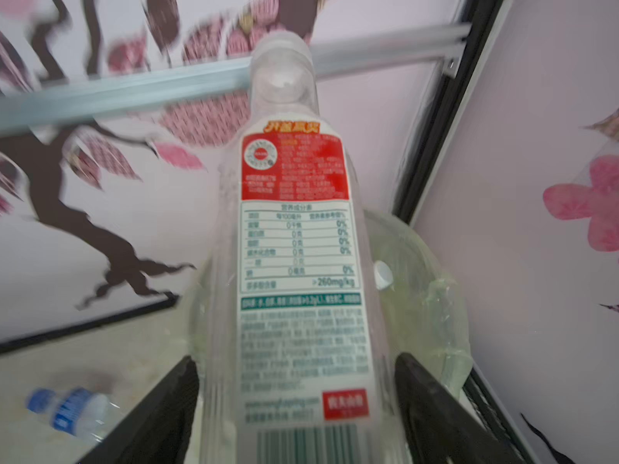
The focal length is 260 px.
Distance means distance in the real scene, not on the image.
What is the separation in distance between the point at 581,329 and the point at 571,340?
0.075 ft

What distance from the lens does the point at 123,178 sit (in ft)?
1.27

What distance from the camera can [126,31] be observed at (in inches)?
10.43

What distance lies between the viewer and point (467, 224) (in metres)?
0.48

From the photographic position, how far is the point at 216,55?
0.31 metres

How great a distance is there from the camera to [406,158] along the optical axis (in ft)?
1.79

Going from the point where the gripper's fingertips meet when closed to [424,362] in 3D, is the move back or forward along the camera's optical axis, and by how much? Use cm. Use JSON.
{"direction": "forward", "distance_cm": 15.5}

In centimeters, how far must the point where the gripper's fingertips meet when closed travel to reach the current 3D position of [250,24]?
35.1

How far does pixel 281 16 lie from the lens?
11.93 inches

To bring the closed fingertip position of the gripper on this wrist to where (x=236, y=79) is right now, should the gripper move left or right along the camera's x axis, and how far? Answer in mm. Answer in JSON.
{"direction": "left", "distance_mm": 83}

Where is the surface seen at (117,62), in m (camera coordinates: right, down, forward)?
(-0.223, -0.184, 0.281)

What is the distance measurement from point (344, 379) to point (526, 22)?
1.439 feet

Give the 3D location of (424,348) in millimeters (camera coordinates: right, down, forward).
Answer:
(108, 103, 258)

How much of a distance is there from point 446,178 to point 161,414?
540 mm

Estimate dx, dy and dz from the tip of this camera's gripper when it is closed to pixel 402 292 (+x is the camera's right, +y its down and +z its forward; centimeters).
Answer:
(11.3, 1.9, 21.5)

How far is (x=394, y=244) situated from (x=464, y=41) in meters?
0.29

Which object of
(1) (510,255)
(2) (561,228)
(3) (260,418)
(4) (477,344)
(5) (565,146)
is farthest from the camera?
(4) (477,344)

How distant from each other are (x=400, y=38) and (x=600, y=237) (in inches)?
12.38

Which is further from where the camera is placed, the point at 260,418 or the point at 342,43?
the point at 342,43

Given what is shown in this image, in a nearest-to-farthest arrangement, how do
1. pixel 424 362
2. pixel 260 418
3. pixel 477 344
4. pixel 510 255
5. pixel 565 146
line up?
pixel 260 418
pixel 424 362
pixel 565 146
pixel 510 255
pixel 477 344

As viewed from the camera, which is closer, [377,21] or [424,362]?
[424,362]

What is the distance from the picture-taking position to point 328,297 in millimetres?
87

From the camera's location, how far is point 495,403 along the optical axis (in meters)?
0.50

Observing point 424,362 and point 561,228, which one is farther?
point 561,228

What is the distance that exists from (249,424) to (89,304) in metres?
0.66

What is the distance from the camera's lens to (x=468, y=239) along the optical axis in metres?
0.48

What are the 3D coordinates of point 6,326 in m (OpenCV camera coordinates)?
(-0.620, 0.182, 0.503)
